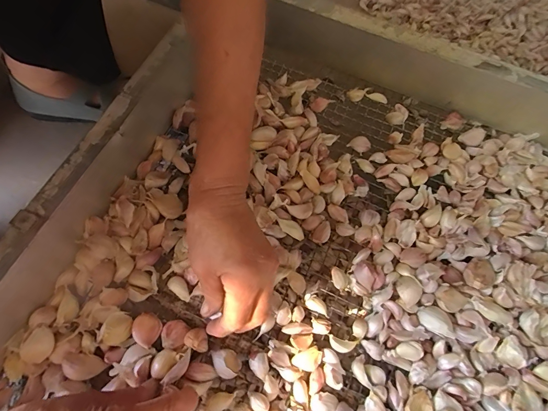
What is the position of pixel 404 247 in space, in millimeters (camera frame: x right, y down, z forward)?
(149, 48, 381)

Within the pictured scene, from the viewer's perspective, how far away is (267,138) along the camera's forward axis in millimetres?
414

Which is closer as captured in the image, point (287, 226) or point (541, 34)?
point (287, 226)

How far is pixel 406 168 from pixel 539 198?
0.525 ft

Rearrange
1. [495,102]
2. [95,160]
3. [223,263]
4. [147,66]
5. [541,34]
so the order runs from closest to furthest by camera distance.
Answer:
1. [223,263]
2. [95,160]
3. [147,66]
4. [495,102]
5. [541,34]

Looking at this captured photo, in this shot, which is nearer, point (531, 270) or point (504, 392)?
point (504, 392)

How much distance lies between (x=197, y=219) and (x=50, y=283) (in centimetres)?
17.5

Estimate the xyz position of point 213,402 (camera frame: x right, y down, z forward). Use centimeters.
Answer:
(-5.5, 18.0, 30.6)

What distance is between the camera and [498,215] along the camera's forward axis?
0.392 m

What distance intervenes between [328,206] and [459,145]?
19.7 cm

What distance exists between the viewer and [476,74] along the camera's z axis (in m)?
0.388

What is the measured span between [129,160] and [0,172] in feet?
0.770

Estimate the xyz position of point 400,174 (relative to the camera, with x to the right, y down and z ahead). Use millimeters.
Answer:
(157, -38, 416)

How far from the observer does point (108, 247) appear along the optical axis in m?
0.328

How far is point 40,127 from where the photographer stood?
48.2cm

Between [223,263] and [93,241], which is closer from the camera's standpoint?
[223,263]

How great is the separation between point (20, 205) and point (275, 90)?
373mm

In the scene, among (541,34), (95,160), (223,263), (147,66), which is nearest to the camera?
(223,263)

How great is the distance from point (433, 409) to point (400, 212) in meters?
0.202

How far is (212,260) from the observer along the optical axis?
26.1 centimetres

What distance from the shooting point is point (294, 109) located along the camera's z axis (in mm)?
431

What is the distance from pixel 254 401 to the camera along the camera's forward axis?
0.304m

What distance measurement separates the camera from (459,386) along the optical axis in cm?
32.8
